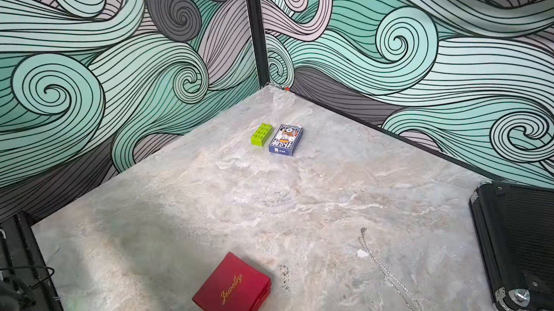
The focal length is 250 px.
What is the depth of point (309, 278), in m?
0.419
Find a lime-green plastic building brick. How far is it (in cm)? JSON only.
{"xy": [262, 133], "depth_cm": 65.3}
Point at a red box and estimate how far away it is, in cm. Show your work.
Location: (235, 290)
Edges: (211, 274), (257, 310)
Size in the image = √((257 - 211)² + (310 - 274)²) = 58 px
Actual size ≈ 8.8 cm
Distance from the camera = focal length × actual size / size in the image = 250 × 8.8 / 58 = 37.9 cm
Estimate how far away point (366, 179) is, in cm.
55.3
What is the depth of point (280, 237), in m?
0.469
